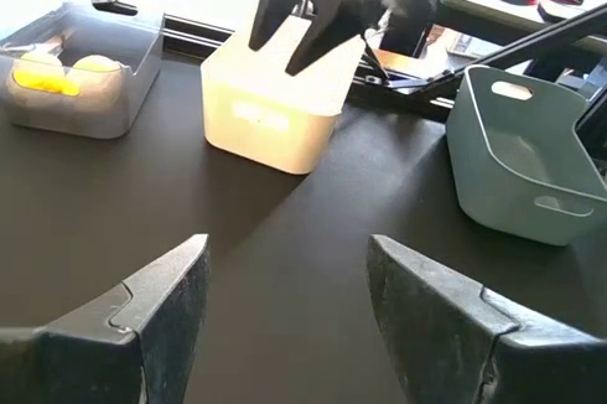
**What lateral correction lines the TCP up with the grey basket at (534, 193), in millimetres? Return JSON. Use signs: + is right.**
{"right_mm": 227}

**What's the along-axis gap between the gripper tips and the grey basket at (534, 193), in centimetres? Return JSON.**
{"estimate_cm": 22}

